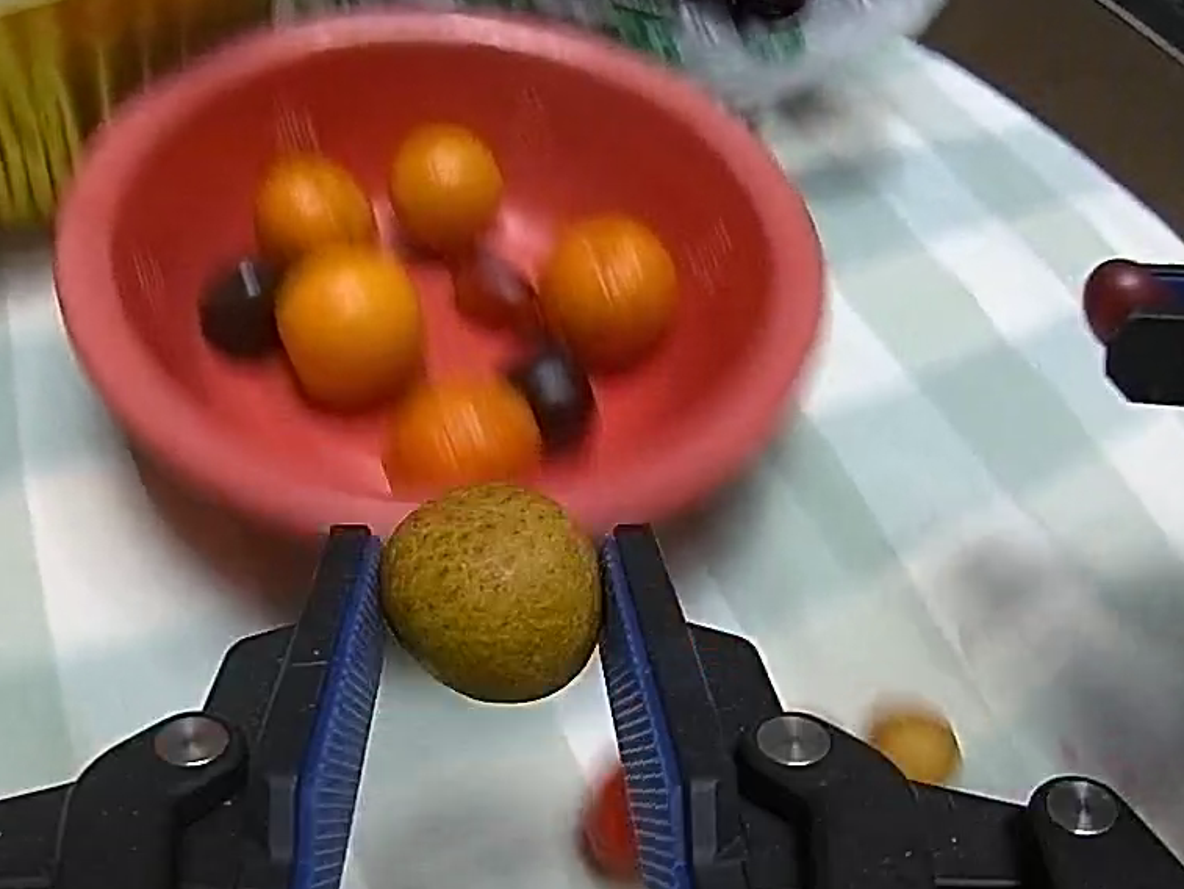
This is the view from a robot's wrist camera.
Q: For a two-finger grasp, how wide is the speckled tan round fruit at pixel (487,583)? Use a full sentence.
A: From the image, the width of the speckled tan round fruit at pixel (487,583) is estimated at 2.6 cm.
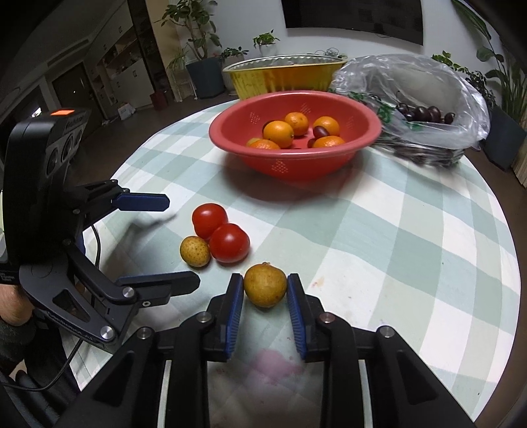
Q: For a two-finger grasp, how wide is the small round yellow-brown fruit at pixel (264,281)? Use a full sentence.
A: From the image, the width of the small round yellow-brown fruit at pixel (264,281) is estimated at 2.6 cm.
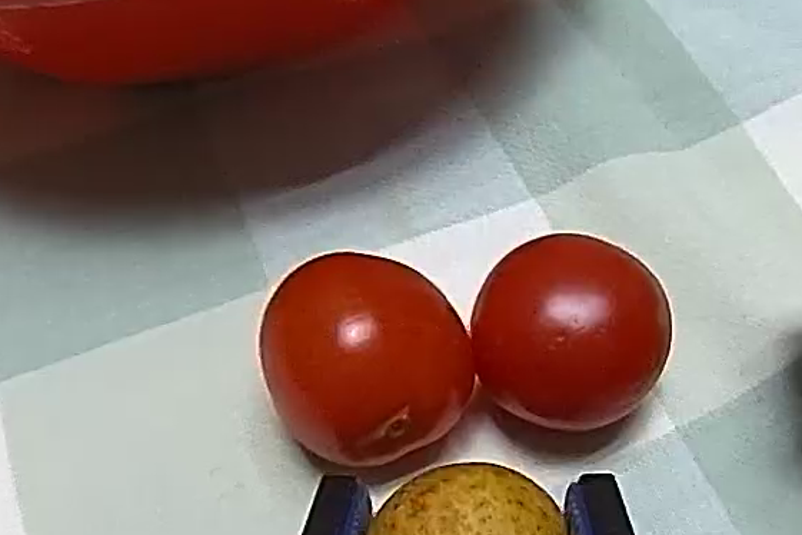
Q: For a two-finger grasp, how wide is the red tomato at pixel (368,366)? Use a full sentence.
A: From the image, the width of the red tomato at pixel (368,366) is estimated at 2.9 cm.
